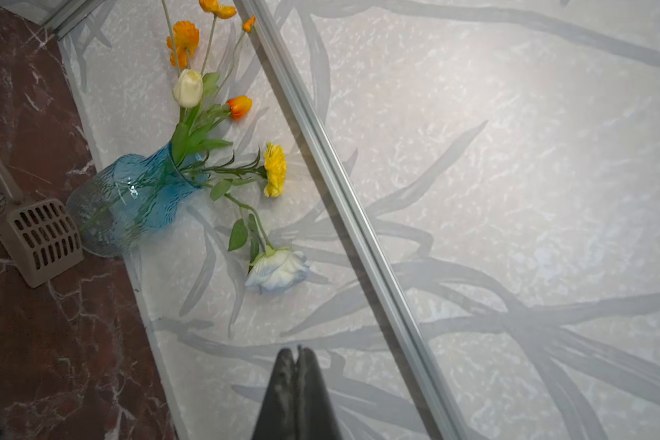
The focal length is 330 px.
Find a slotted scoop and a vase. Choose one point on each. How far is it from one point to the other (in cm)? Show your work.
Slotted scoop: pixel (36, 231), depth ~ 43.5 cm
Vase: pixel (125, 202), depth ~ 49.9 cm
Gap across the image ~ 8.9 cm
Depth gap = 49.9 - 43.5 = 6.4 cm
Straight-line distance = sqrt(gap across the image**2 + depth gap**2) = sqrt(8.9**2 + 6.4**2) = 11.0 cm
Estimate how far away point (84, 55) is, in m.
0.678
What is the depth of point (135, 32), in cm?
64.1
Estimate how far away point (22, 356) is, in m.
0.382
